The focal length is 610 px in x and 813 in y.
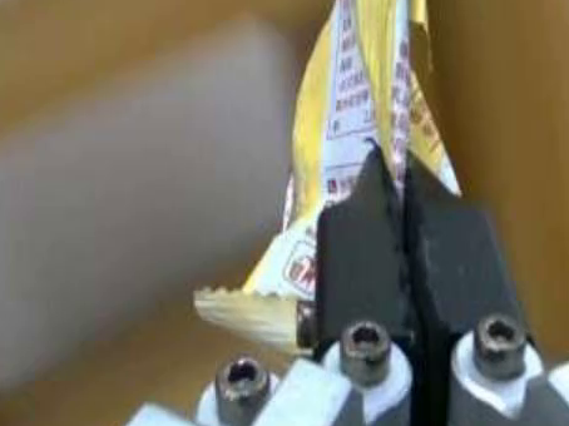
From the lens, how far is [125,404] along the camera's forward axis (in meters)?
0.712

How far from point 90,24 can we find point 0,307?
0.593m

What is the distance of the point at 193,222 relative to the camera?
110.3 cm

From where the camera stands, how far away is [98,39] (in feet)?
1.781

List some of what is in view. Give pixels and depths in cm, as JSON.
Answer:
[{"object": "yellow wrapper", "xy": [369, 54], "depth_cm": 14.9}]

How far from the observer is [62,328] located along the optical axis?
3.444ft

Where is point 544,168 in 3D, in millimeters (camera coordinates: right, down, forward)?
(258, -33, 580)

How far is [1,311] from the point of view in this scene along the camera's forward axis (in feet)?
3.314

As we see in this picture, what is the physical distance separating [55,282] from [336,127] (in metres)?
0.955

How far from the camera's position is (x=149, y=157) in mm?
1054

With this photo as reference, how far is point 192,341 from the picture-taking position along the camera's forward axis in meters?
0.771

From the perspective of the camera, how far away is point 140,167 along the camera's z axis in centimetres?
105.0

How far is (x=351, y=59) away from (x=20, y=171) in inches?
36.48

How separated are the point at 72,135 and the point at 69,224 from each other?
0.110m

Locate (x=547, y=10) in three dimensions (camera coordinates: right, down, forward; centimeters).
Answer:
(23.5, -13.5, 52.0)
